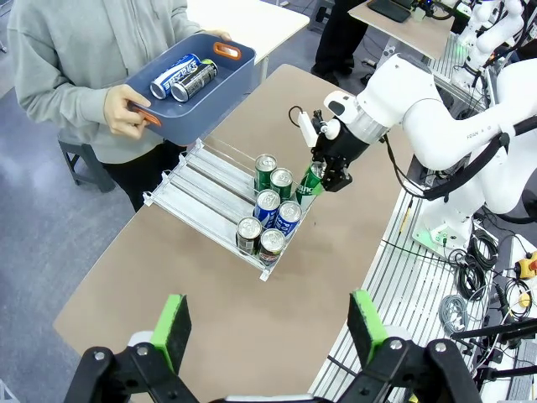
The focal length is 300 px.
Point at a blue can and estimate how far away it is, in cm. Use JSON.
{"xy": [289, 211], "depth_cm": 64.2}
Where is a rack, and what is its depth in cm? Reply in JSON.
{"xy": [207, 191], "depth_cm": 79.5}
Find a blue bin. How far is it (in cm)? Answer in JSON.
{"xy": [179, 122], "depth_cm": 53.2}
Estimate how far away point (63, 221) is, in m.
1.577
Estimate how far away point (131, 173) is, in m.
0.868
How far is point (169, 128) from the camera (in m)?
0.558
